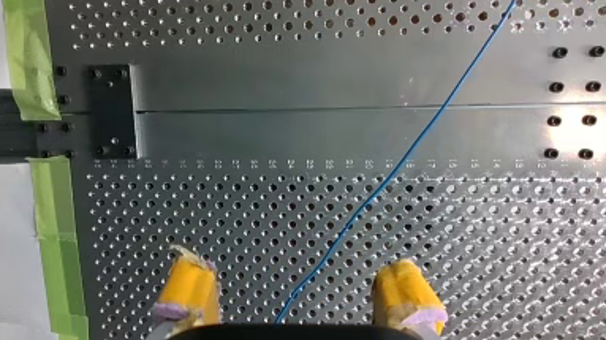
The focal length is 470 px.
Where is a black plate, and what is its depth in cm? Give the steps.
Pixel: (111, 111)
Opposite edges: (106, 65), (114, 156)
Size in pixels = sqrt((114 - 106)^2 + (156 - 65)^2) = 91 px
Physical size ≈ 9.6 cm
Distance from the camera = focal length * physical size / size in pixels = 470 * 9.6 / 91 = 49.6 cm
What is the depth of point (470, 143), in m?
0.457
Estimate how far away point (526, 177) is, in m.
0.455
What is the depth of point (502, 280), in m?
0.478
